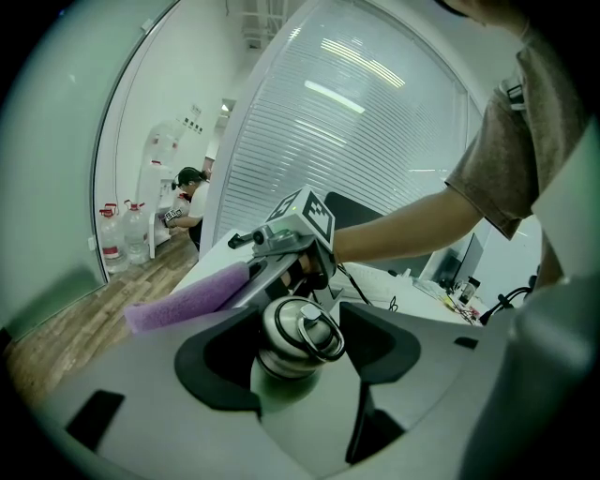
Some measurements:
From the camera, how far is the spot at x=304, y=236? 161 mm.
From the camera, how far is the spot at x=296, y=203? 160 mm.
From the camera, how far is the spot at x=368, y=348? 73 mm.
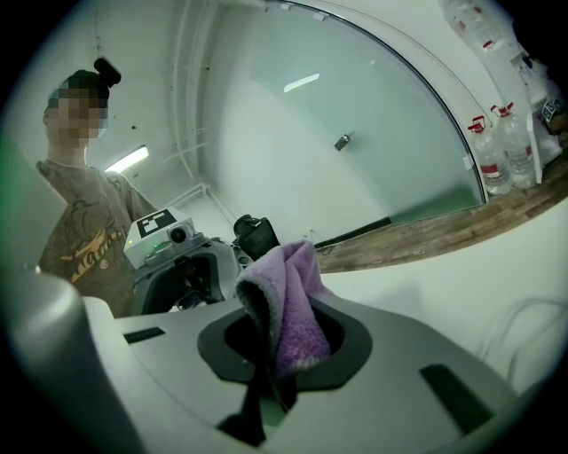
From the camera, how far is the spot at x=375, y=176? 1095 mm.
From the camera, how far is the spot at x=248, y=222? 1283 mm.
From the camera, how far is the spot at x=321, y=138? 1182 mm.
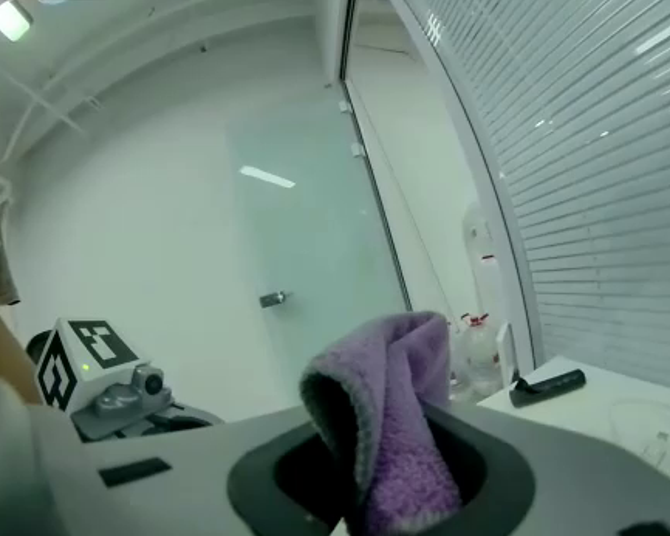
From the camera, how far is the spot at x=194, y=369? 1472 mm.
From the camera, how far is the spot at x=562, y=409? 187 mm.
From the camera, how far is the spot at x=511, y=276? 399 mm.
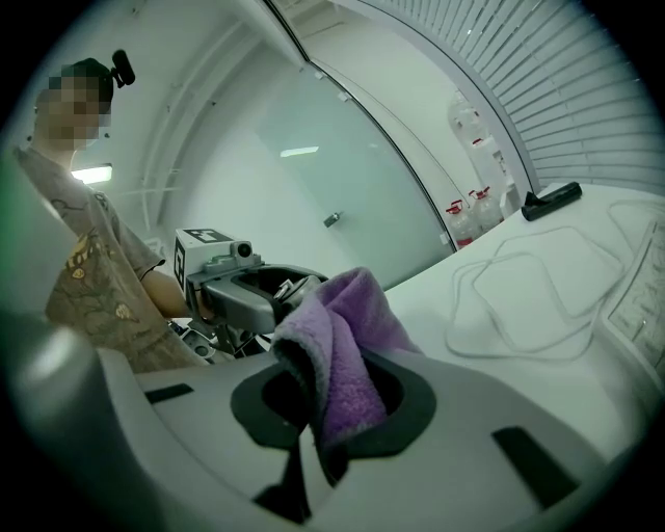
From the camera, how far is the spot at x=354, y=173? 1229 mm.
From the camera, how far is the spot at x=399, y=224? 1313 mm.
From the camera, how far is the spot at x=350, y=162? 1196 mm.
